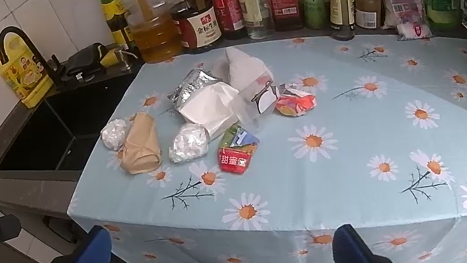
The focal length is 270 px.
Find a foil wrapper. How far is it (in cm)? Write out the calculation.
Pixel: (191, 142)
Opposite edges: (172, 143), (208, 143)
Size in the image = 208 − 172 = 36 px
Actual size ≈ 4.9 cm
Distance = focal length × actual size / size in the image = 270 × 4.9 / 36 = 36.8 cm
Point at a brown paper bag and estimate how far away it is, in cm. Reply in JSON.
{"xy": [141, 150], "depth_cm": 36.7}
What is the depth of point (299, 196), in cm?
30.9
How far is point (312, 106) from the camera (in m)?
0.370
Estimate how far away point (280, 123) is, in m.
0.392
